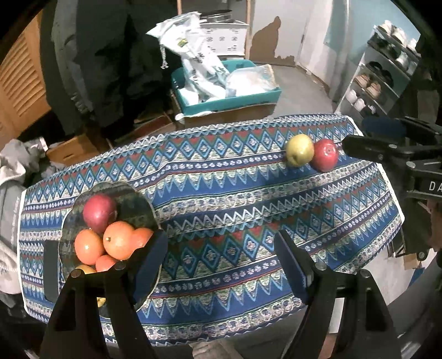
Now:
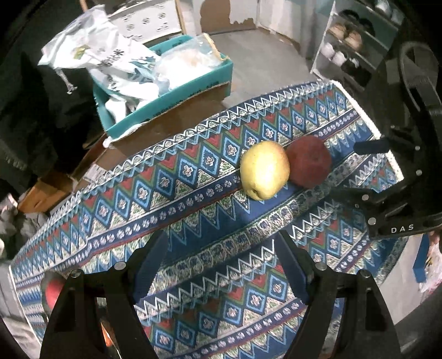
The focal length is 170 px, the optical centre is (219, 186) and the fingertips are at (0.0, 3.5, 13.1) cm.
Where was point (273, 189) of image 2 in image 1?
[305, 158]
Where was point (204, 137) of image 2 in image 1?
[265, 126]
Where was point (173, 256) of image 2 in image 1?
[235, 188]
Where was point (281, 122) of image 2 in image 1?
[310, 132]
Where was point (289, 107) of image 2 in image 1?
[315, 125]
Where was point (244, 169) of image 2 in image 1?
[290, 145]
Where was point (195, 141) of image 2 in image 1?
[260, 127]
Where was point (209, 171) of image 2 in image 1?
[265, 146]
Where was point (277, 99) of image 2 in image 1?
[309, 118]
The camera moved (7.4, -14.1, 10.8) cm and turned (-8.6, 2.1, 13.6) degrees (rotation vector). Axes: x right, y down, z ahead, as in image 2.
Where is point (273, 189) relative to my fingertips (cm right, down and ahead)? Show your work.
Match in image 1: (305, 158)
Lens distortion: too large to triangulate
Depth ≈ 18.6 cm
Right of the camera ≈ 6.1 cm
Down from the camera ≈ 0.4 cm
From the fingertips = (right, down, depth) - fingertips = (6.1, 0.4, 18.6) - (0.0, 3.5, 13.1) = (6.1, -3.1, 5.5) cm
Is that point where the fingertips would close? no
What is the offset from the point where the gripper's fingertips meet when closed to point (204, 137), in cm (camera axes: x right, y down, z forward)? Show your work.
Match in image 1: (265, 126)
Lens distortion: too large to triangulate
Depth ≈ 23.7 cm
Right of the camera ≈ -2.3 cm
Down from the camera ≈ -7.1 cm
From the fingertips = (right, down, depth) - fingertips = (-2.3, -7.1, 23.7) - (0.0, 3.5, 13.1) = (-2.3, -10.6, 10.6) cm
Is that point where the fingertips would close? no
